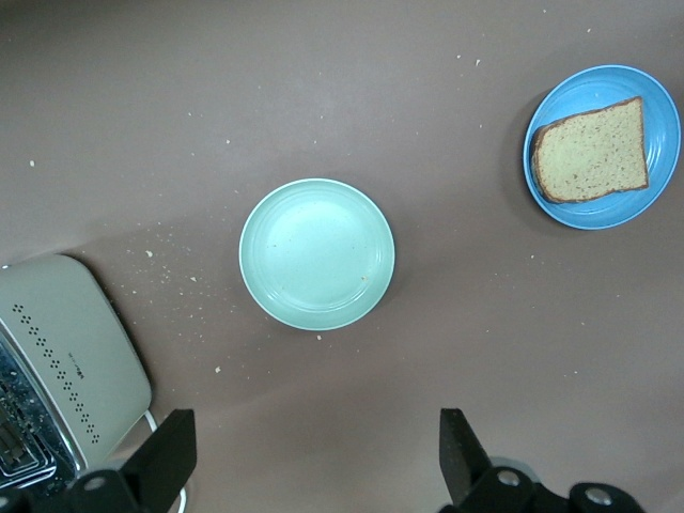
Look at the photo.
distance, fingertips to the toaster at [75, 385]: 39.4 cm
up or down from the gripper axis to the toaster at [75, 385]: down
